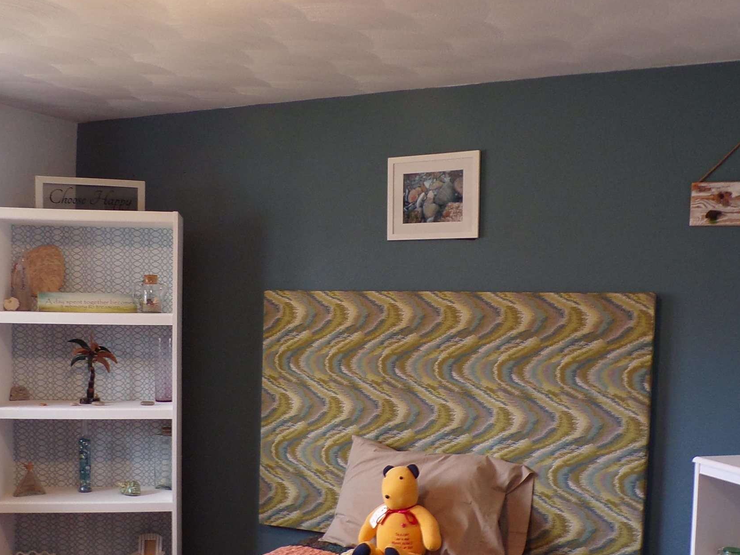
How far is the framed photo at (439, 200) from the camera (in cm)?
367.9
